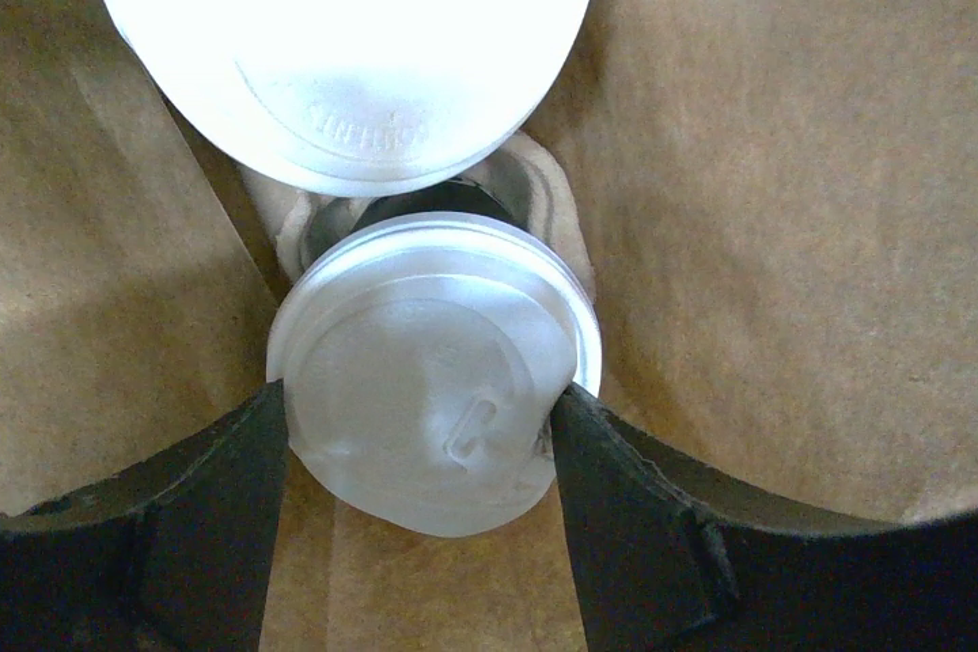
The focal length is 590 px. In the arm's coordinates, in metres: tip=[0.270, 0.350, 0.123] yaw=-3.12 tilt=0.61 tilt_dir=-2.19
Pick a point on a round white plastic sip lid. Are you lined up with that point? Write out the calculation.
Round white plastic sip lid: at (436, 338)
Where the gripper would land, going straight down: (421, 394)
Offset right in the picture ≈ 0.001 m
Offset up in the picture ≈ 0.018 m
Picture right, in the arm's axes = (cos(yaw), sin(yaw)) = (cos(-3.12), sin(-3.12)) = (-1.000, -0.022)
Picture up, in the arm's axes = (-sin(yaw), cos(yaw)) = (0.022, -1.000)
Move = offset right × picture right + offset up × picture up = 0.001 × (-1.000, -0.022) + 0.018 × (0.022, -1.000) = (-0.001, -0.018) m
Goal = tip + move = (0.270, 0.350) + (-0.001, -0.018) = (0.269, 0.332) m
Length of the move = √((-0.001)² + (-0.018)²) = 0.018 m
Lined up (within 0.02 m)? 0.018 < 0.02, so yes
